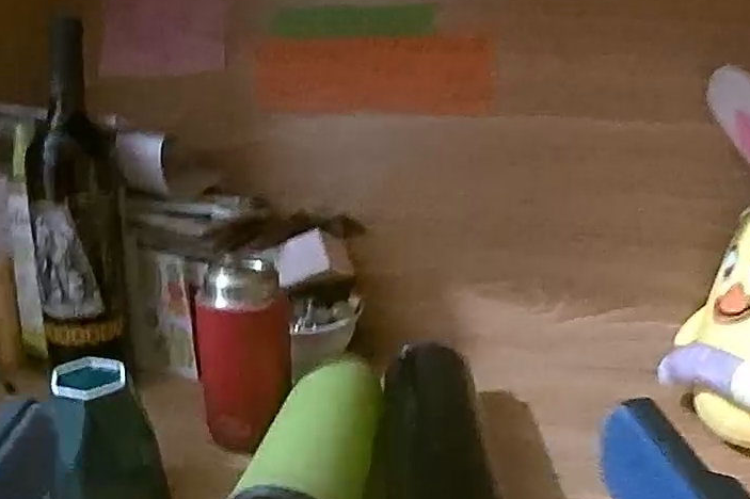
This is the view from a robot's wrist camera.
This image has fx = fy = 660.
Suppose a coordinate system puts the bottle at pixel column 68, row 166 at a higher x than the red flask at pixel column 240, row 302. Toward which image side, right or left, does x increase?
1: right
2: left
2
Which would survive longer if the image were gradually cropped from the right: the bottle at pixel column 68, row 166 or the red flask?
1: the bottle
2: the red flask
1
